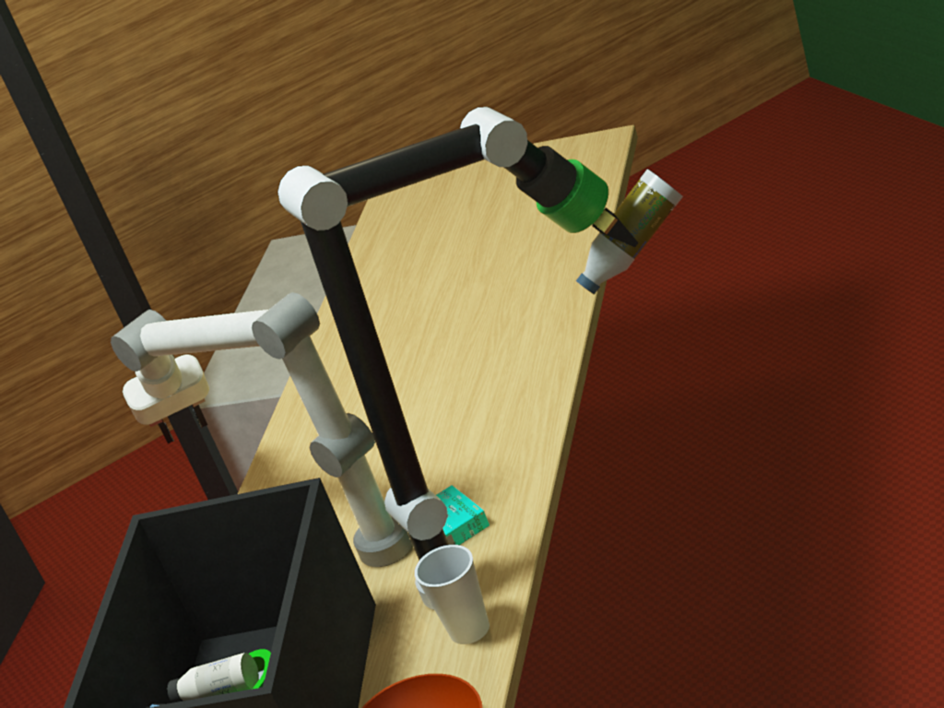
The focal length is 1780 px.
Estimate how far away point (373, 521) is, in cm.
239.5
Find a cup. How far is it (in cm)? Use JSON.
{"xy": [454, 592], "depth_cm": 218.1}
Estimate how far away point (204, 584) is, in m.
2.35
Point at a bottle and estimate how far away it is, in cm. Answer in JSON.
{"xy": [640, 224], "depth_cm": 223.5}
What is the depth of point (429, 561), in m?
2.23
